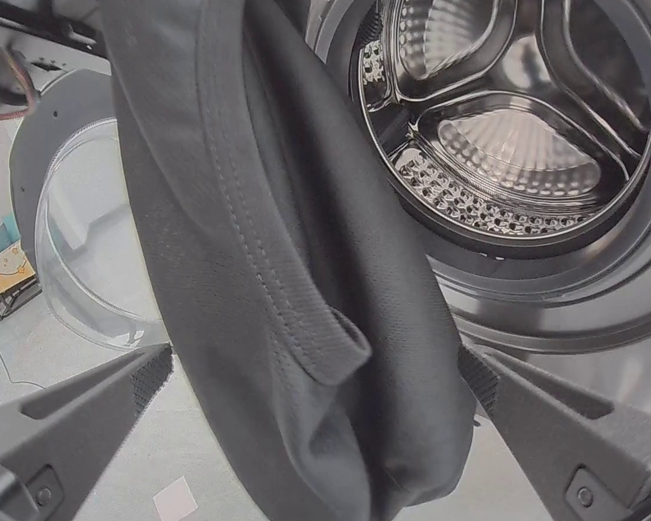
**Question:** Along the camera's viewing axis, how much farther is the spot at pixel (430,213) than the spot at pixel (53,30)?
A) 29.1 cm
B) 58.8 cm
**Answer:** A

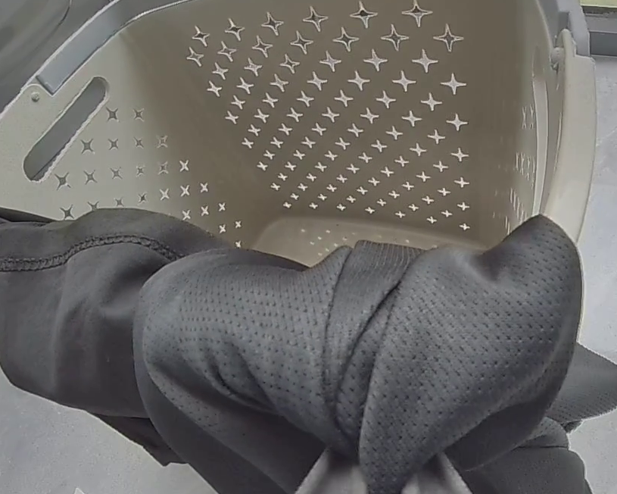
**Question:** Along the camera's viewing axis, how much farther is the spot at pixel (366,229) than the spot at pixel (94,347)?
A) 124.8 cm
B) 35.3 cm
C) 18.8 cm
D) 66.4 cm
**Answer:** B

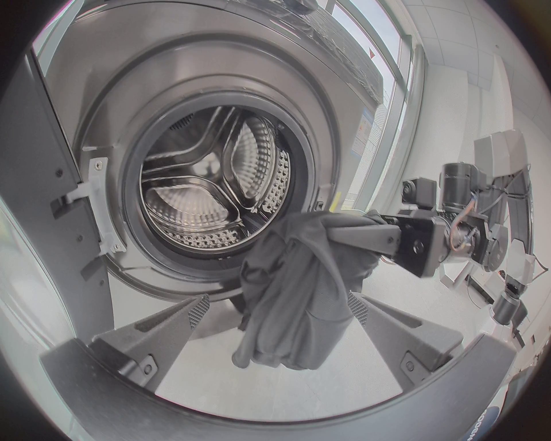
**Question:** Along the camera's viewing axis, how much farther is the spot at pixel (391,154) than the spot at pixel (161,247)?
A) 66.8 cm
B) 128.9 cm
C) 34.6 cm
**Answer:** B

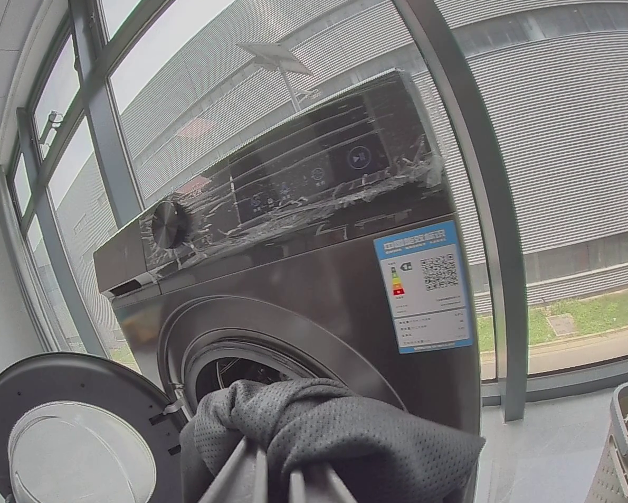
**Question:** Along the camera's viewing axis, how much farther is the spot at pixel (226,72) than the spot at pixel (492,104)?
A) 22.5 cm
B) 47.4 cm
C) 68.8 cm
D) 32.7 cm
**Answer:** D

